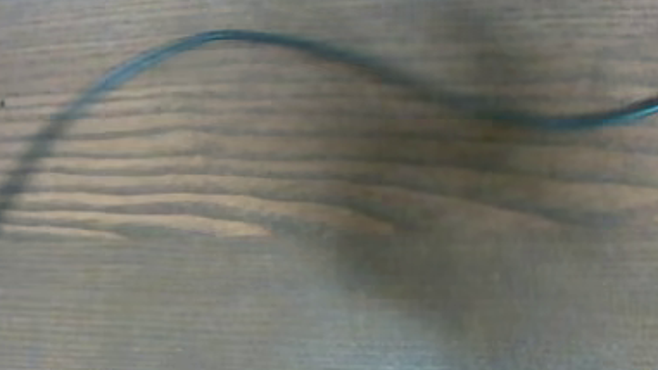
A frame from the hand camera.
[INFO] closest between point (144, 92) and point (461, 298): point (461, 298)
[INFO] est. distance point (567, 51) to point (468, 85): 4.9 cm
[INFO] point (0, 277) depth: 29.7 cm
[INFO] camera-to-point (567, 51) distance: 25.8 cm
